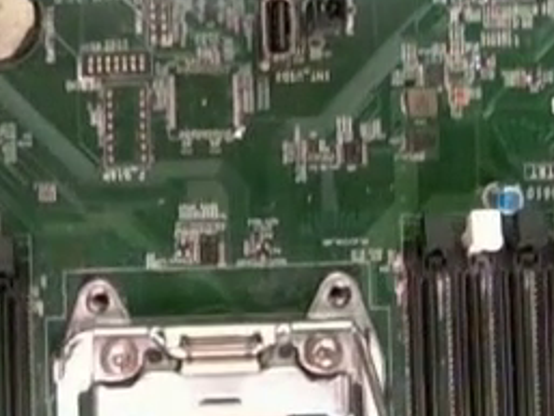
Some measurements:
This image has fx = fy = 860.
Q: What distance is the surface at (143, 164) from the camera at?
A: 198 millimetres
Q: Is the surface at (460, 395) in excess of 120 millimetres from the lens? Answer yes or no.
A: yes
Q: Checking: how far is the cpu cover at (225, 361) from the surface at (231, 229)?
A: 30 millimetres
